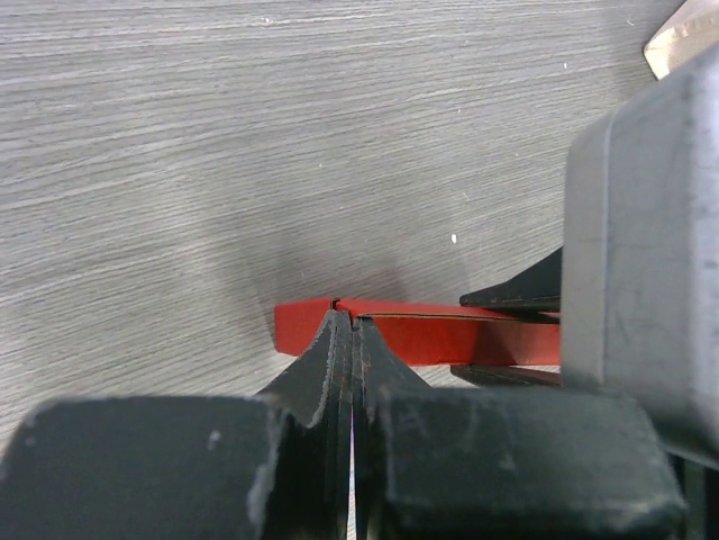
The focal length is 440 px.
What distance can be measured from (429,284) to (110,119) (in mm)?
188

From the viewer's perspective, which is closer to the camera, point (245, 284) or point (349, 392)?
point (349, 392)

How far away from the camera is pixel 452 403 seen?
0.112ft

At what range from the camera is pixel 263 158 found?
0.755ft

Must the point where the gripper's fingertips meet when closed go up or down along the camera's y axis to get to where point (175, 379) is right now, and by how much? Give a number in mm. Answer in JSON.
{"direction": "down", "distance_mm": 32}

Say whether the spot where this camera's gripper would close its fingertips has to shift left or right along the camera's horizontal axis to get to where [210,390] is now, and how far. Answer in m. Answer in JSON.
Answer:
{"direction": "left", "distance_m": 0.069}

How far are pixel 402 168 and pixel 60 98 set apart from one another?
175mm

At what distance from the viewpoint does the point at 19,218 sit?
0.184 m

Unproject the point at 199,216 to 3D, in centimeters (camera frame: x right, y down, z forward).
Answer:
(-7.9, -2.7, 21.5)

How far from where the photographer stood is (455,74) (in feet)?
0.939

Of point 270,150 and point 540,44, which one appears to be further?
point 540,44

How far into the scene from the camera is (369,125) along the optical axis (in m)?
0.257

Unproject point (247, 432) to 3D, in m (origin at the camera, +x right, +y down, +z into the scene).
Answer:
(-0.008, 0.012, 0.033)

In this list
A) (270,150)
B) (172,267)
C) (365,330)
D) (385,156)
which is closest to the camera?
(365,330)

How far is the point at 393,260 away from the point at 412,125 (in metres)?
0.085

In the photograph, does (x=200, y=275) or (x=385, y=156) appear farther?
(x=385, y=156)

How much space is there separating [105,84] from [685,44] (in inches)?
16.61

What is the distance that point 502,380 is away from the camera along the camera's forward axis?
0.539ft

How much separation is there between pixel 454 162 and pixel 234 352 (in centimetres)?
17.7

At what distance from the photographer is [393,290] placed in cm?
25.9

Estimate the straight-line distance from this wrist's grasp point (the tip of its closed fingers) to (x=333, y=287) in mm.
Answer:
95

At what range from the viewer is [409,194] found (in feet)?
0.874

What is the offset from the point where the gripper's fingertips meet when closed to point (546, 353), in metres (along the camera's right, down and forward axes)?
(0.087, 0.018, 0.048)

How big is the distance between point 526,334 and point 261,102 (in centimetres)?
17.4

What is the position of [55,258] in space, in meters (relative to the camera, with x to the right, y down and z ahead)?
(-0.132, -0.006, 0.189)

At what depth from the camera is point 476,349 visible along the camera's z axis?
0.182 meters

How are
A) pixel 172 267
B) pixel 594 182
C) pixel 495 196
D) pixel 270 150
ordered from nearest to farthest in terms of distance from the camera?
pixel 594 182 < pixel 172 267 < pixel 270 150 < pixel 495 196
